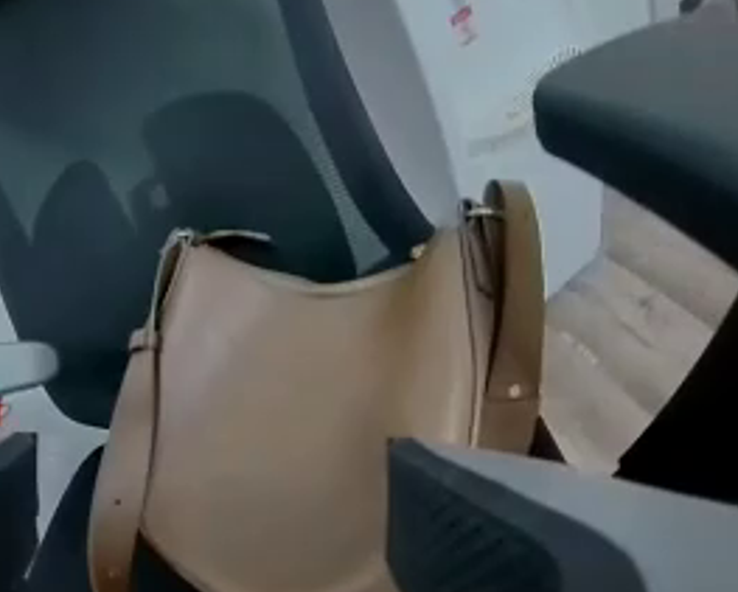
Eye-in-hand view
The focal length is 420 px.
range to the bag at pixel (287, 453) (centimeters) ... 25.6
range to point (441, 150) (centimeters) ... 51.2
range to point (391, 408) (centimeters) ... 23.8
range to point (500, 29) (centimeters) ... 47.6
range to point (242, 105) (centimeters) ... 32.3
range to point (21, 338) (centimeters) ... 37.4
